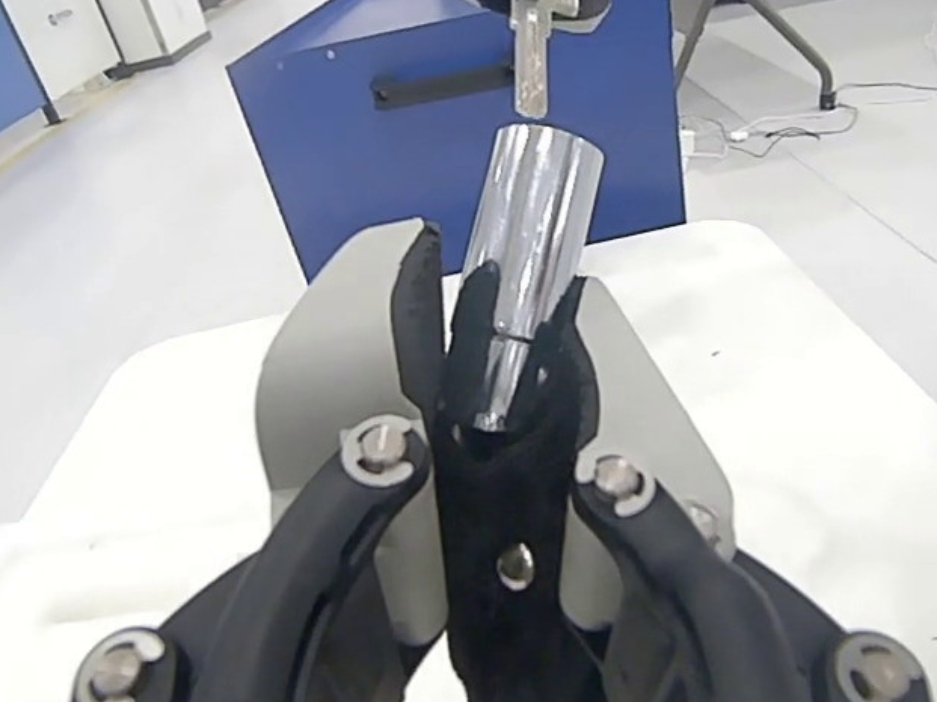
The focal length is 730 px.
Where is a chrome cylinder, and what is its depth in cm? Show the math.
Pixel: (540, 184)
Edges: (477, 425), (557, 128)
Span in pixels = √((557 - 477)² + (425 - 128)²) = 308 px
Real span ≈ 5.1 cm
Distance = focal length × real span / span in pixels = 730 × 5.1 / 308 = 12.1 cm
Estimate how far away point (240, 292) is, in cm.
215.7
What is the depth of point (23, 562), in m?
0.401
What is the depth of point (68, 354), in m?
2.039
